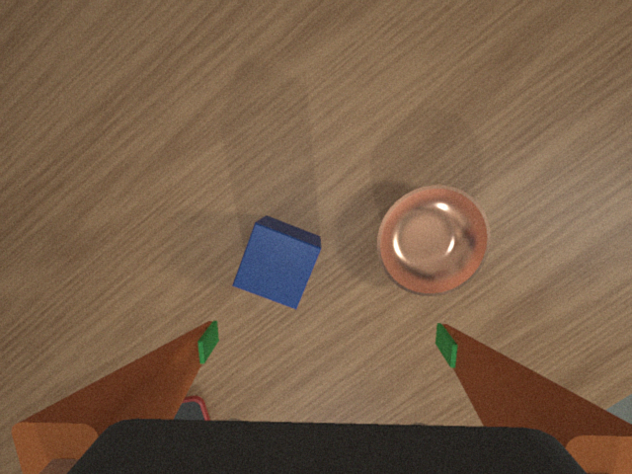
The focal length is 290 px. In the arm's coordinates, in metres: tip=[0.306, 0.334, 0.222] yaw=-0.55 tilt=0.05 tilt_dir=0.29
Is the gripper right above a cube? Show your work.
Cube: pixel (277, 261)
Spot straight below the gripper: (319, 247)
Error right in the image ≈ -0.034 m
Error up in the image ≈ 0.002 m
Image right, in the arm's axes = (cos(yaw), sin(yaw)) = (cos(-0.55), sin(-0.55)) = (0.853, -0.523)
Image up, in the arm's axes = (-sin(yaw), cos(yaw)) = (0.523, 0.853)
Move = error right · image right + error up · image up = -0.034 · (0.853, -0.523) + 0.002 · (0.523, 0.853) = (-0.028, 0.019) m
Target = tip + move = (0.306, 0.334) + (-0.028, 0.019) = (0.278, 0.353) m
Length of the move = √((-0.028)² + 0.019²) = 0.034 m
Lined up (within 0.02 m)? 0.034 ≥ 0.02, so no
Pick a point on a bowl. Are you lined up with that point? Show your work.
Bowl: pixel (434, 240)
Spot straight below the gripper: (319, 247)
Error right in the image ≈ 0.110 m
Error up in the image ≈ 0.008 m
Image right, in the arm's axes = (cos(yaw), sin(yaw)) = (cos(-0.55), sin(-0.55)) = (0.853, -0.523)
Image up, in the arm's axes = (-sin(yaw), cos(yaw)) = (0.523, 0.853)
Move = error right · image right + error up · image up = 0.110 · (0.853, -0.523) + 0.008 · (0.523, 0.853) = (0.098, -0.051) m
Target = tip + move = (0.306, 0.334) + (0.098, -0.051) = (0.404, 0.283) m
Length of the move = √(0.098² + (-0.051)²) = 0.110 m
Lined up (within 0.02 m)? 0.110 ≥ 0.02, so no
